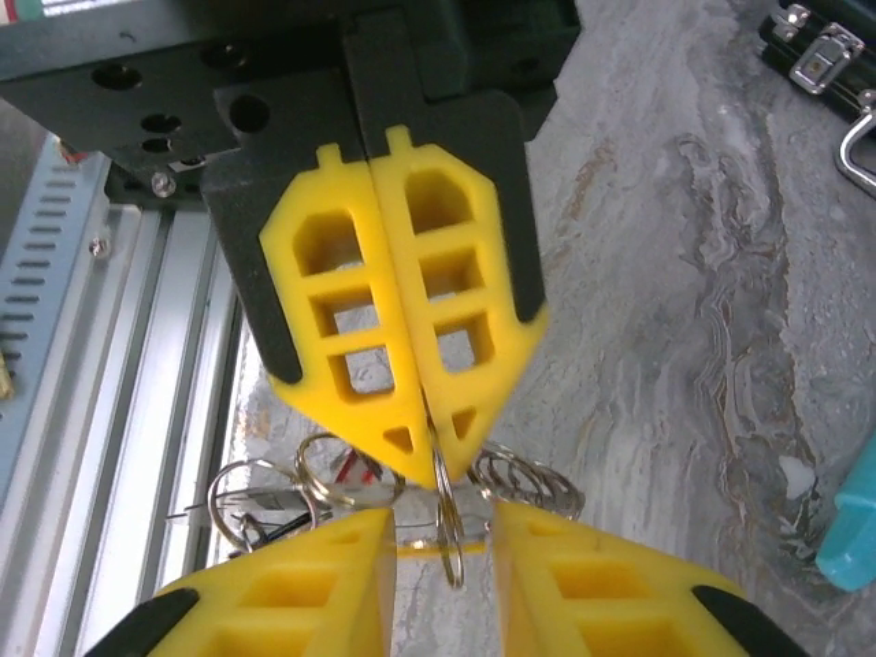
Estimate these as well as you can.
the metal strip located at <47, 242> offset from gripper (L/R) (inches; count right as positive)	-9
